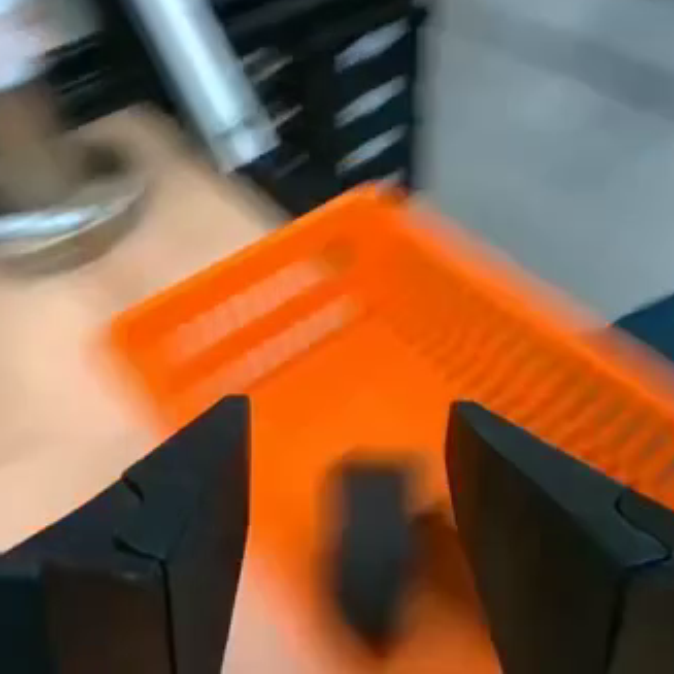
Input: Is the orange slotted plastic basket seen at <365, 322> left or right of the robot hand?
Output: right
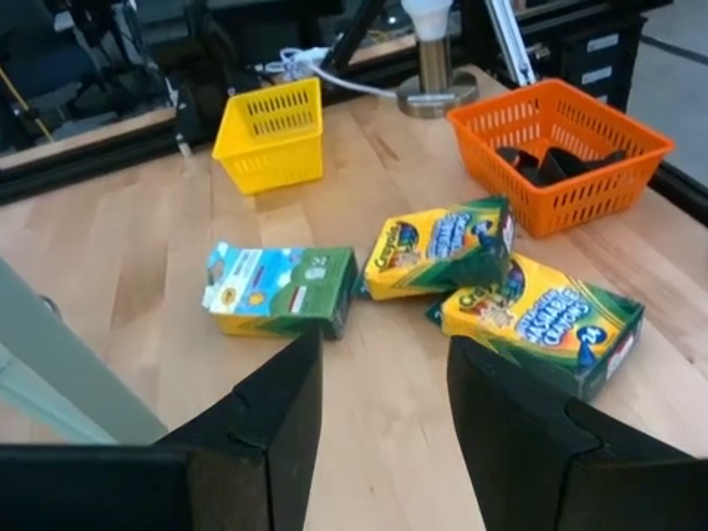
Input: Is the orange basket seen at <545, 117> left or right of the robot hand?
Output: right
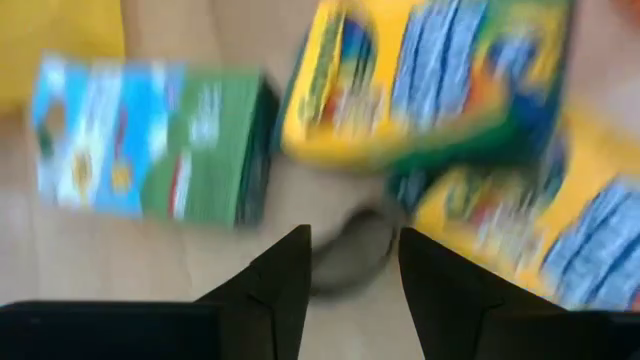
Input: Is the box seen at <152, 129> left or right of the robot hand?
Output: left
